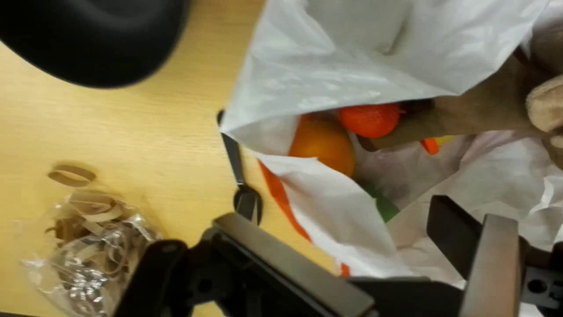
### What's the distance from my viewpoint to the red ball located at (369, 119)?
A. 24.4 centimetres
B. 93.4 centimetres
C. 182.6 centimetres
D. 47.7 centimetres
A.

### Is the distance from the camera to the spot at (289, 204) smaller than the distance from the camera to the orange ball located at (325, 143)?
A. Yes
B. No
A.

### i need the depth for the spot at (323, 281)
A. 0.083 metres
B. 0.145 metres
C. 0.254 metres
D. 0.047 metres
A.

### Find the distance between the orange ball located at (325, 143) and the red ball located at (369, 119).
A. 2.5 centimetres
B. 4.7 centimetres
B.

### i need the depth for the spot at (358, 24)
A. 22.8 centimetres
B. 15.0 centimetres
B.

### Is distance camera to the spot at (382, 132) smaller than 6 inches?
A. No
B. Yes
A.

